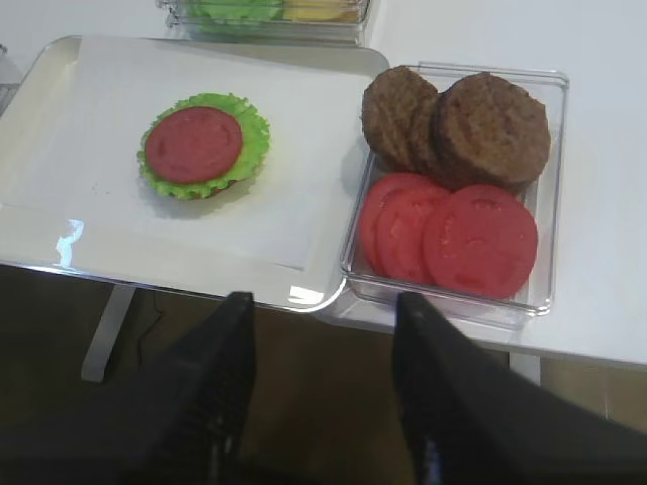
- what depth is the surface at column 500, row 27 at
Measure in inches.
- Maybe 18.4 inches.
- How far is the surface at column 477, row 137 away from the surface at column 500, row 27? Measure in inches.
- Looks like 7.3 inches.
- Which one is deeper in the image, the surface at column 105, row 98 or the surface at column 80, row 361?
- The surface at column 80, row 361, I'd say.
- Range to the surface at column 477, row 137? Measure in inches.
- Roughly 13.5 inches.
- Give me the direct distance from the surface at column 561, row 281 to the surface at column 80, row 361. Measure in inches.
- approx 47.9 inches
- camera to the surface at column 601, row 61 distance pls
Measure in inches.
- 17.0 inches or so.
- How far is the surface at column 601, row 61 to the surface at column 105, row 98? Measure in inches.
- roughly 18.1 inches
